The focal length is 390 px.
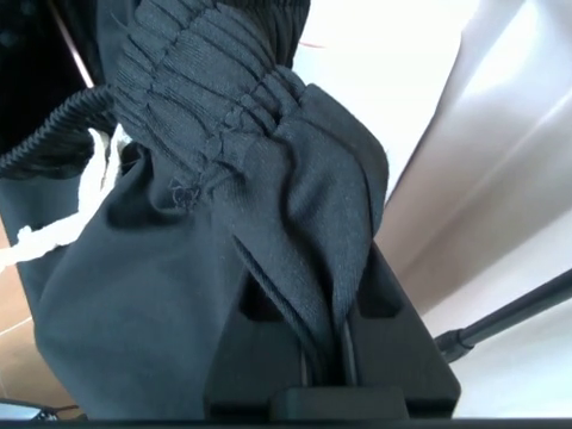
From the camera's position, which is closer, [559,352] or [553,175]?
[553,175]

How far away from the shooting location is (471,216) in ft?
2.111

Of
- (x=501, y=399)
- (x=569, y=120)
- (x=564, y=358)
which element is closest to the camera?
(x=569, y=120)

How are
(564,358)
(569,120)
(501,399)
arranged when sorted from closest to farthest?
(569,120)
(564,358)
(501,399)

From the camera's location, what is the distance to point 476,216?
0.629m

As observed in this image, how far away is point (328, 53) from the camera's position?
46.3 cm

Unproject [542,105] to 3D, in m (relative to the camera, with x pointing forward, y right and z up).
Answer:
(0.484, 0.322, 0.137)

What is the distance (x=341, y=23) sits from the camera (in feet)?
1.424

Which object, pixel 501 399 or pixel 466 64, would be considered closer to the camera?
pixel 466 64

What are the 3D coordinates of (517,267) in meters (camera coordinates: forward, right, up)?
(0.540, 0.324, -0.074)

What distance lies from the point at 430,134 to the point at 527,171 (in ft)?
0.449

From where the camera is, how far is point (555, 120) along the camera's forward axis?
0.481 m

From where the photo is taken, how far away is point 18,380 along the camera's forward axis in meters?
0.954

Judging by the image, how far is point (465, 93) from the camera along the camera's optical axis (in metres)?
0.487

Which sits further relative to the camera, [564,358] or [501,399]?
[501,399]

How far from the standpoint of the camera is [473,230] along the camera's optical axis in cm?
63.1

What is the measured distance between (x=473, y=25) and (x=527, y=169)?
0.208 metres

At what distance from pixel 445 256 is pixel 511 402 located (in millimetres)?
288

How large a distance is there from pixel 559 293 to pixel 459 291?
33.4cm

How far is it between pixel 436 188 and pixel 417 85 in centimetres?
19.8

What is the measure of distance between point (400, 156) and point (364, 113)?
0.097 m

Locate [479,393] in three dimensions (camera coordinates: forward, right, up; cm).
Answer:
(76.7, 38.6, -35.8)

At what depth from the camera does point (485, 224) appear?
602 millimetres
